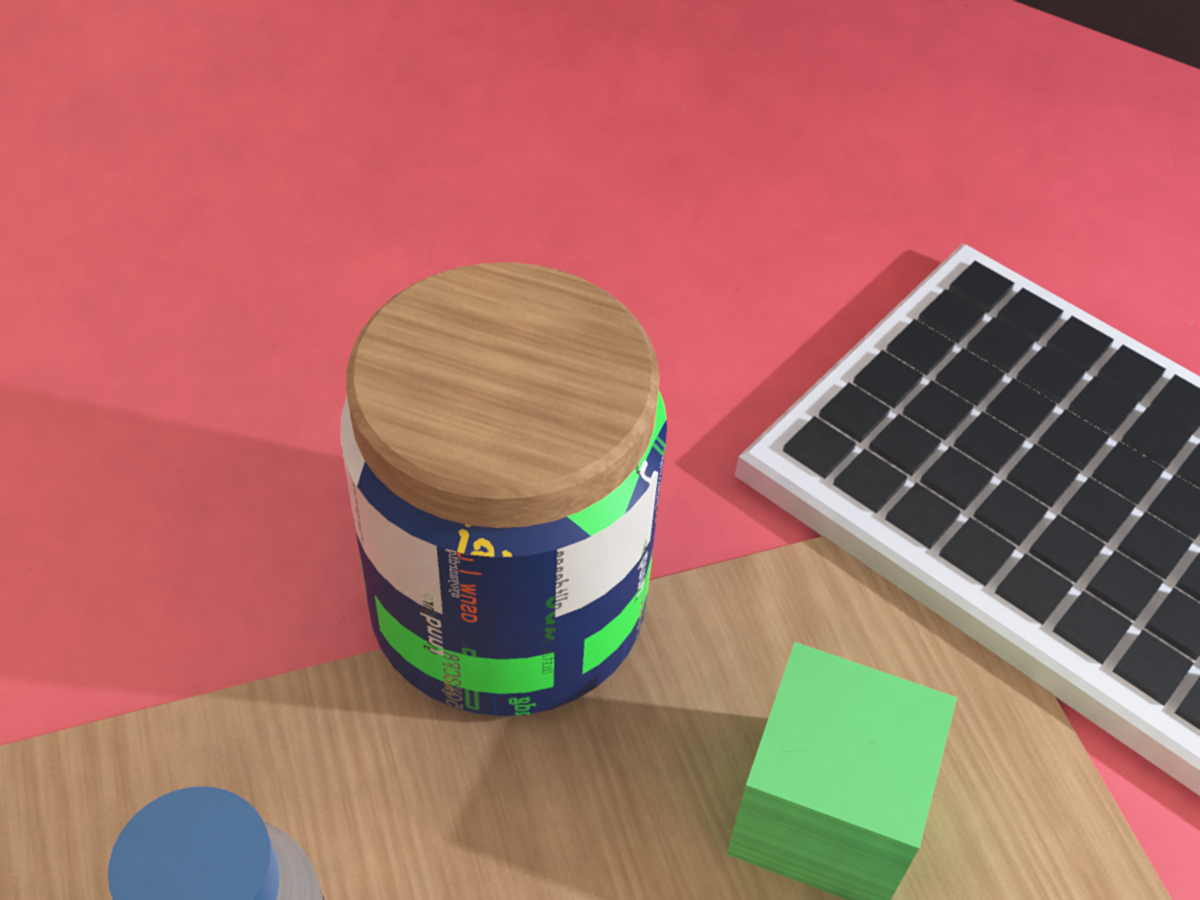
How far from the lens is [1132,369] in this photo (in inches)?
18.09

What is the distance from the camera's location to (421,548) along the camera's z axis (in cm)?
32.7

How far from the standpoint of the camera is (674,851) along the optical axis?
14.48 inches

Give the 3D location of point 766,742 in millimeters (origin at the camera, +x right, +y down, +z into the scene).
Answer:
(40, 71, 342)

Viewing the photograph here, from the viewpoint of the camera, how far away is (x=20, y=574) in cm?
41.4

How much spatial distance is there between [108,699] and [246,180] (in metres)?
0.214

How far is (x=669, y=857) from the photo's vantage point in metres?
0.367

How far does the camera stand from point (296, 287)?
19.30 inches

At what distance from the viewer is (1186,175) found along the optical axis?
1.792 ft

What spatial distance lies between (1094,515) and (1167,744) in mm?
73

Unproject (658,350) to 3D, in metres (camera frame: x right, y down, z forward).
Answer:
(0.020, -0.034, 0.479)

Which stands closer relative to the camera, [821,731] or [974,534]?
[821,731]

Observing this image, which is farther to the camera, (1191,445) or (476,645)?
(1191,445)

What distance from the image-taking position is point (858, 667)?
356mm

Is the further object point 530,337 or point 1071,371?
point 1071,371

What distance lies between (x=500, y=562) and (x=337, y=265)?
20.8 centimetres

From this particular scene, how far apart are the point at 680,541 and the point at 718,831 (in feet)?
0.308

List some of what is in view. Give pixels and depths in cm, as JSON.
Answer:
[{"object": "jar", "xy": [504, 483], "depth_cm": 31.0}]
